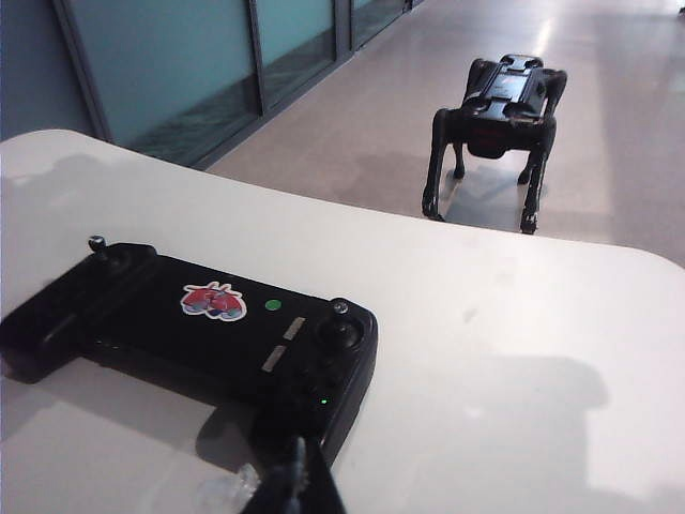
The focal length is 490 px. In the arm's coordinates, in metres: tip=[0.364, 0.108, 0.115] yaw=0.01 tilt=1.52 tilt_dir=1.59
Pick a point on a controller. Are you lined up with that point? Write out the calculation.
Controller: at (291, 353)
Going straight down, the gripper lands: below the picture
Gap right in the picture ≈ -0.027 m
Gap up in the picture ≈ 0.134 m
Picture right, in the arm's axes = (cos(yaw), sin(yaw)) = (cos(0.01), sin(0.01)) = (1.000, 0.010)
Picture up, in the arm's axes = (-sin(yaw), cos(yaw)) = (-0.010, 1.000)
Move = gap right × picture right + gap up × picture up = -0.027 × (1.000, 0.010) + 0.134 × (-0.010, 1.000) = (-0.028, 0.134) m
New position = tip + move = (0.364, 0.108) + (-0.028, 0.134) = (0.336, 0.242) m
Length of the move = √((-0.028)² + 0.134²) = 0.137 m
Lined up (within 0.02 m)? 0.137 ≥ 0.02, so no
